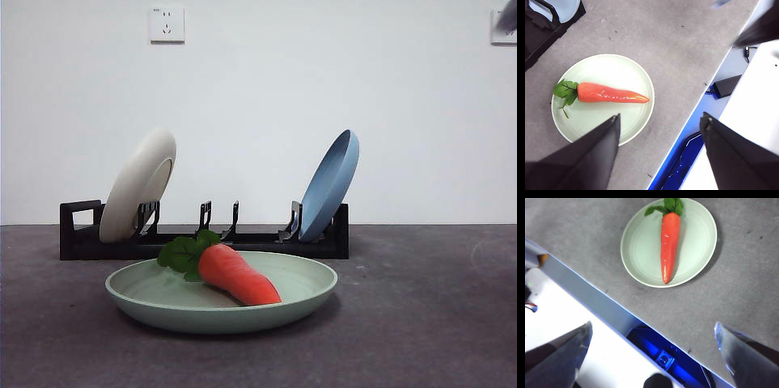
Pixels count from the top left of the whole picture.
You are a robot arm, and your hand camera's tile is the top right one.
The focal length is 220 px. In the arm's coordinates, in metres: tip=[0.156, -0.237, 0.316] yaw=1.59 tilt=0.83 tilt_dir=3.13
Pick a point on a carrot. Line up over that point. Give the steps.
Carrot: at (610, 94)
Going straight down, the gripper lands at: (657, 165)
Error right in the image ≈ -0.094 m
Error up in the image ≈ 0.127 m
Image right, in the arm's axes = (cos(yaw), sin(yaw)) = (cos(1.59), sin(1.59)) = (-0.019, 1.000)
Image up, in the arm's axes = (-sin(yaw), cos(yaw)) = (-1.000, -0.019)
Move = error right * image right + error up * image up = -0.094 * (-0.019, 1.000) + 0.127 * (-1.000, -0.019) = (-0.125, -0.096) m
Goal = tip + move = (0.156, -0.237) + (-0.125, -0.096) = (0.031, -0.333) m
Distance to move = sqrt((-0.125)^2 + (-0.096)^2) = 0.158 m
Lined up already (within 0.02 m)? 0.158 >= 0.02, so no
